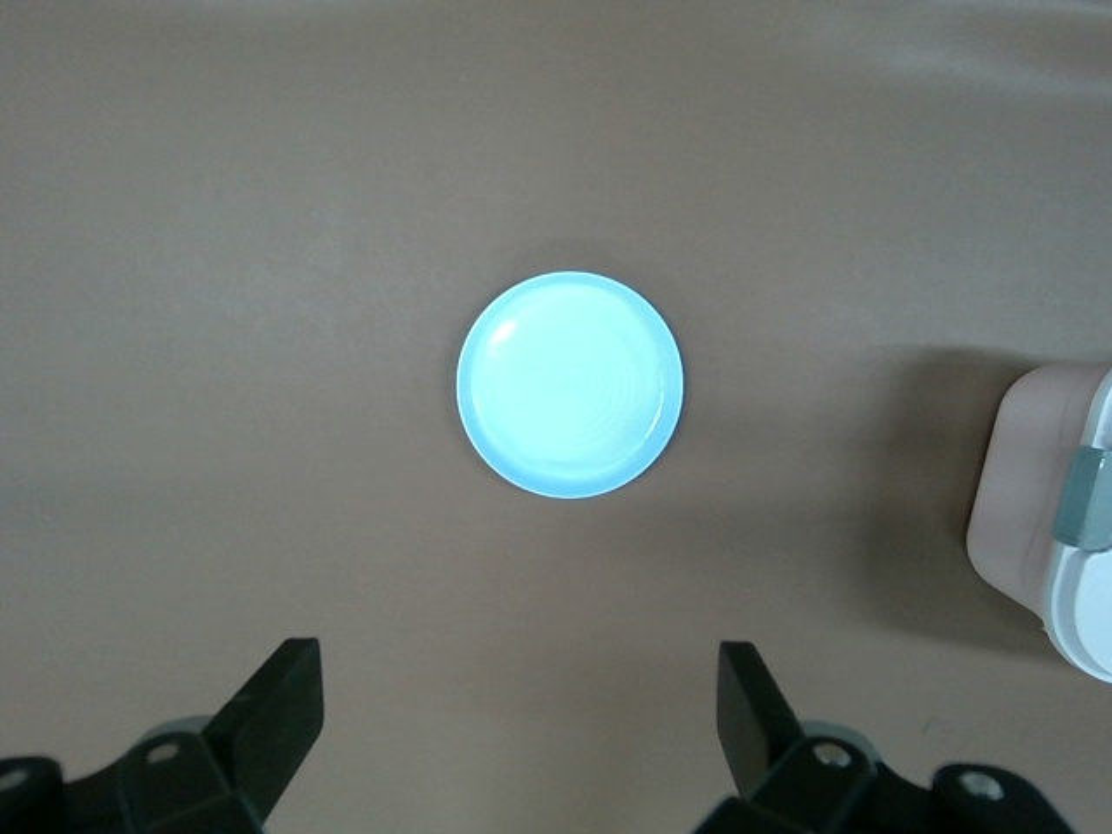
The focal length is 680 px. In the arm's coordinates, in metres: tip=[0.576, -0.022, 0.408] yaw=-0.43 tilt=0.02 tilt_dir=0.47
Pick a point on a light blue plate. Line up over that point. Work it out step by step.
Light blue plate: at (569, 381)
Spot straight below the gripper: (543, 464)
Offset right in the image ≈ 0.023 m
Offset up in the image ≈ 0.069 m
Image right, in the arm's axes = (cos(yaw), sin(yaw)) = (cos(-0.43), sin(-0.43)) = (0.909, -0.417)
Image up, in the arm's axes = (-sin(yaw), cos(yaw)) = (0.417, 0.909)
Move = offset right * image right + offset up * image up = 0.023 * (0.909, -0.417) + 0.069 * (0.417, 0.909) = (0.050, 0.053) m
Target = tip + move = (0.576, -0.022) + (0.050, 0.053) = (0.626, 0.031) m
Length of the move = sqrt(0.050^2 + 0.053^2) = 0.073 m
Lined up before the move (within 0.02 m)? 0.073 >= 0.02, so no
